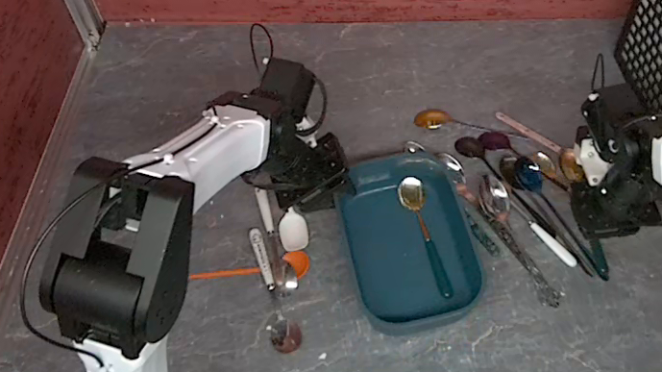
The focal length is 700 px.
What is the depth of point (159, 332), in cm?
53.0
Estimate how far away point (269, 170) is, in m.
0.820
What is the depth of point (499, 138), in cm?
107.5
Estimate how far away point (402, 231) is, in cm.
97.9
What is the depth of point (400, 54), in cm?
120.5
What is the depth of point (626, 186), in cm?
77.4
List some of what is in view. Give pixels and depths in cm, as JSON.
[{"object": "ornate silver spoon", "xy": [494, 193], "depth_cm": 98.4}, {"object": "white handled spoon", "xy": [535, 228], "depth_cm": 97.3}, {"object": "purple iridescent spoon", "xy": [476, 147], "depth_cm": 106.9}, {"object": "gold spoon at back", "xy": [436, 118], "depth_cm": 111.3}]
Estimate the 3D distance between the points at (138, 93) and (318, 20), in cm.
33.5
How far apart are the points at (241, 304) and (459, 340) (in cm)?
28.7
